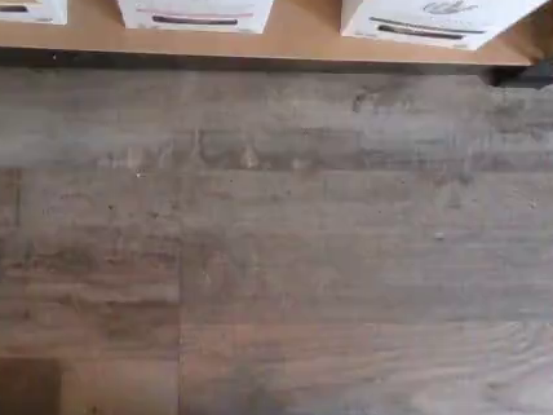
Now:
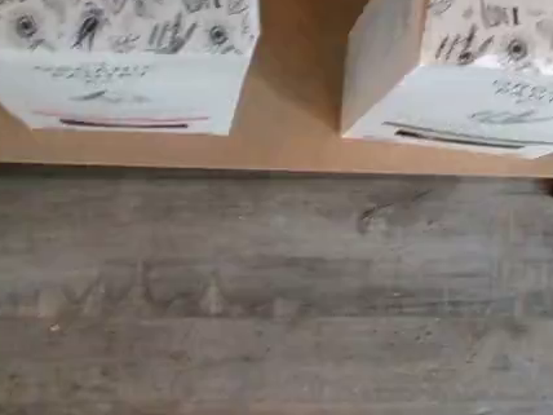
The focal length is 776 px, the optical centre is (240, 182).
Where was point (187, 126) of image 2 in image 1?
[237, 22]
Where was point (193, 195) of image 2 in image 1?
[234, 84]
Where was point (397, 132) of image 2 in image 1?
[378, 27]
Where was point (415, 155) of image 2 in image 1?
[392, 48]
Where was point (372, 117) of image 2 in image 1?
[360, 14]
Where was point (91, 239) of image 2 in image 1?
[162, 114]
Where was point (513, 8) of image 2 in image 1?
out of view
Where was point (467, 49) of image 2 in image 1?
out of view
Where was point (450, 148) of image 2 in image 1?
[416, 41]
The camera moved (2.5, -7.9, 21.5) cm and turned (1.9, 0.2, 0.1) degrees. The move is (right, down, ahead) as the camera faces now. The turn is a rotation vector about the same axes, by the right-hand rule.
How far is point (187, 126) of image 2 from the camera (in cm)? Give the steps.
Same point in image 1: (237, 22)
Lens distortion: small
With the camera's turn undone = (237, 22) rotated by (-1.9, -0.2, -0.1) degrees = (234, 49)
Shift in y = 49 - 126 = -77 px
Pixels from centre = 49 - 182 = -133 px
Depth = (focal length * move down - pixels from centre * move ahead) / shift = (776 * (-7.9) - (-133) * 21.5) / (-77) = (-6130.4 - (-2859.5)) / (-77) = -3270.9 / (-77) = 42.5 cm
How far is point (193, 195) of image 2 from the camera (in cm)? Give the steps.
Same point in image 1: (234, 84)
Lens distortion: small
With the camera's turn undone = (234, 84) rotated by (-1.9, -0.2, -0.1) degrees = (231, 110)
Shift in y = 110 - 195 = -85 px
Pixels from centre = 110 - 182 = -72 px
Depth = (focal length * move down - pixels from centre * move ahead) / shift = (776 * (-7.9) - (-72) * 21.5) / (-85) = (-6130.4 - (-1548)) / (-85) = -4582.4 / (-85) = 53.9 cm
